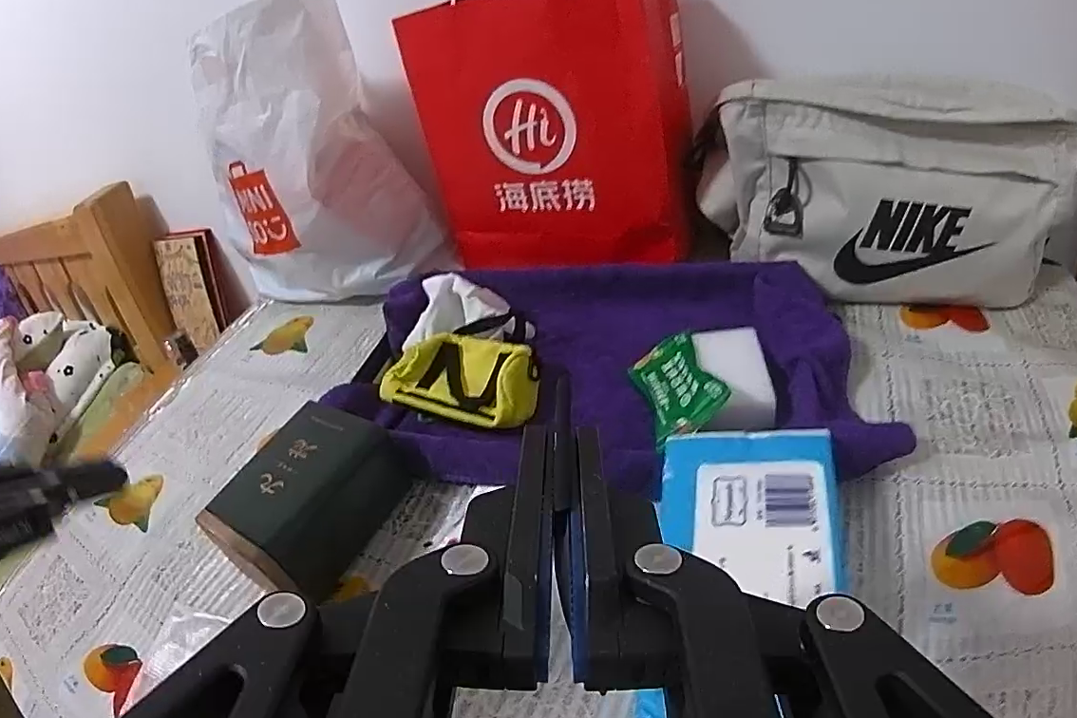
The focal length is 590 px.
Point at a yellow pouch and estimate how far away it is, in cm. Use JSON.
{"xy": [481, 383], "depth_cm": 41.8}
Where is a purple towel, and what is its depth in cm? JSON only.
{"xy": [603, 318], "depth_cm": 49.7}
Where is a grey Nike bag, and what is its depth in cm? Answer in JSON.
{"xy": [904, 190], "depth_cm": 39.6}
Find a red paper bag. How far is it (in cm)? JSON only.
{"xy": [550, 91], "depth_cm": 46.4}
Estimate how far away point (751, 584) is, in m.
0.22
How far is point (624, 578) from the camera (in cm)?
7.6
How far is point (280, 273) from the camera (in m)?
0.58
